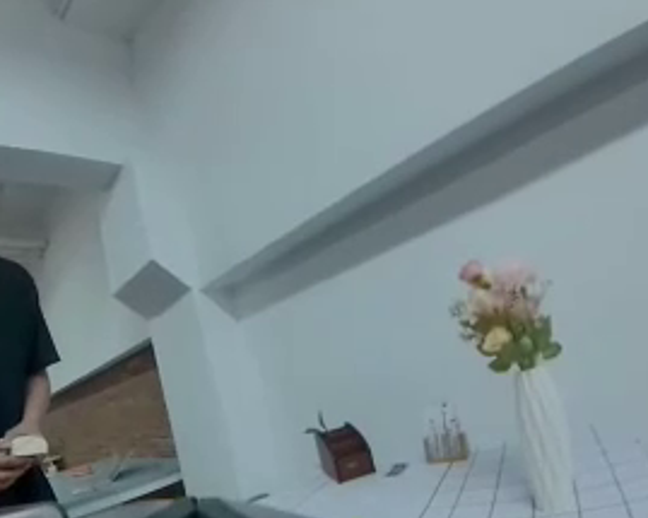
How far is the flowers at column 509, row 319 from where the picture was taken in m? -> 0.51 meters
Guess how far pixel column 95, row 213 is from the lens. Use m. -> 2.12 meters
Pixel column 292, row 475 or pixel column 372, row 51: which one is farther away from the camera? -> pixel column 292, row 475
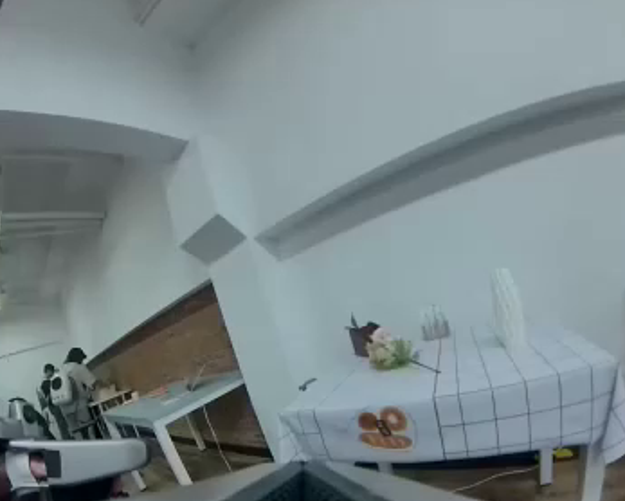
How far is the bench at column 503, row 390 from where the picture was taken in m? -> 0.41 meters
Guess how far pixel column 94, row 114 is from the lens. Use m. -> 1.09 meters
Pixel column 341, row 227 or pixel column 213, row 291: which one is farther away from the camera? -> pixel column 213, row 291
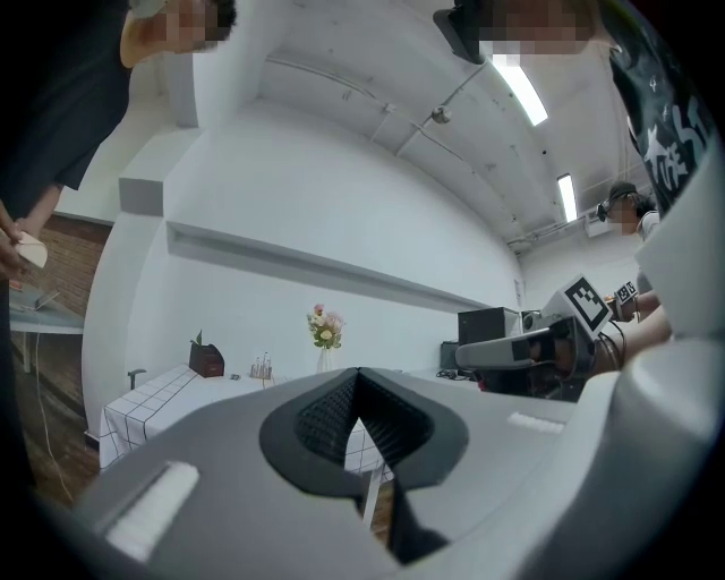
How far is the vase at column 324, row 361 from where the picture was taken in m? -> 0.61 meters
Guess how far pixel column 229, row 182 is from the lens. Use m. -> 0.85 meters
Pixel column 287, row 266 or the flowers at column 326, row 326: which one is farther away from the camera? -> pixel column 287, row 266
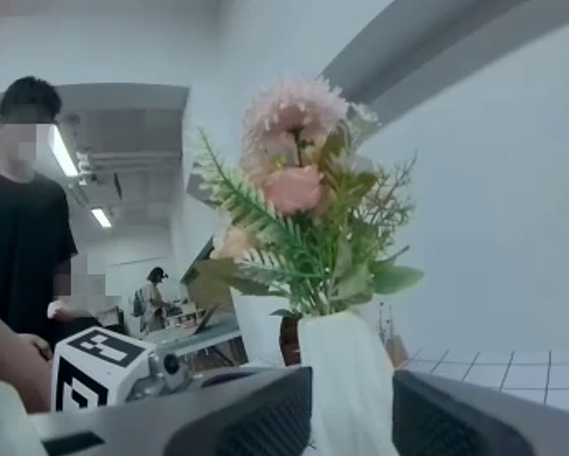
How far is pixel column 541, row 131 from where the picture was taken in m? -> 0.28 meters
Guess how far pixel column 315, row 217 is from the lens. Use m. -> 0.13 meters
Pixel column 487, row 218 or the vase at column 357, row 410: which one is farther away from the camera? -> pixel column 487, row 218
